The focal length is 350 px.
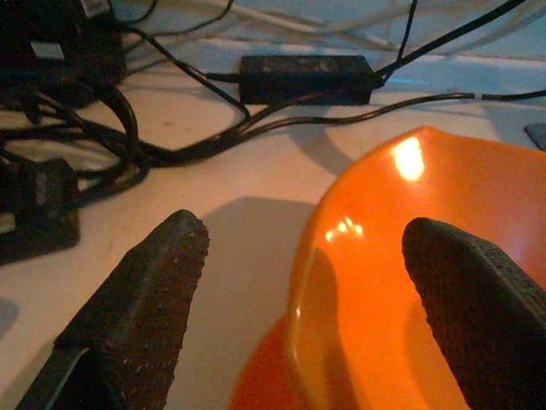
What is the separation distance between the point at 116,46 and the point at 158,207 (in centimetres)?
18.6

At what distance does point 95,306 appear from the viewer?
0.06 m

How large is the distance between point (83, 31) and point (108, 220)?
0.17m

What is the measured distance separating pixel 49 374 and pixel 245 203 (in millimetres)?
185

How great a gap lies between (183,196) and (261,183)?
2.19 inches

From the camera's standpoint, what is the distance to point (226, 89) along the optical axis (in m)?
0.35

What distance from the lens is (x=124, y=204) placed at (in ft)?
0.75

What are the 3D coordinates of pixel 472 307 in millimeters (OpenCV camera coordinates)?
(41, 21, 72)

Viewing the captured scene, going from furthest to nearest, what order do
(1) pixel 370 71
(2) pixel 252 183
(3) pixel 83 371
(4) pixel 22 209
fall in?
(1) pixel 370 71 → (2) pixel 252 183 → (4) pixel 22 209 → (3) pixel 83 371

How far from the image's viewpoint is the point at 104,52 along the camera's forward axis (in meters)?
0.30

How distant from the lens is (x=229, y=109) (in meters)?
0.33

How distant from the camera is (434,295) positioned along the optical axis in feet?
0.28

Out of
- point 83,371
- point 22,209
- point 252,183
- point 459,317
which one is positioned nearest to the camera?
point 83,371

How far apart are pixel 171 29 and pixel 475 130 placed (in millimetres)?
323

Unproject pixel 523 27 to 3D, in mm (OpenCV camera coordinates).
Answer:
(244, -178, 341)

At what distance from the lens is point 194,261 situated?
8.9cm

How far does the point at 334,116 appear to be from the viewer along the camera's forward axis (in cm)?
33.2

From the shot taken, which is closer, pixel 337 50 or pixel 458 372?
pixel 458 372

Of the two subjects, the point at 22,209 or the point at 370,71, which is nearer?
the point at 22,209

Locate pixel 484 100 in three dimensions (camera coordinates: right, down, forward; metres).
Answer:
(0.221, -0.114, 0.365)

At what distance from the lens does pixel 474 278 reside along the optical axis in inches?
2.84

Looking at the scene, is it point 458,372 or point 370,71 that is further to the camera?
point 370,71

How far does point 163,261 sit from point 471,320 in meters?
0.07
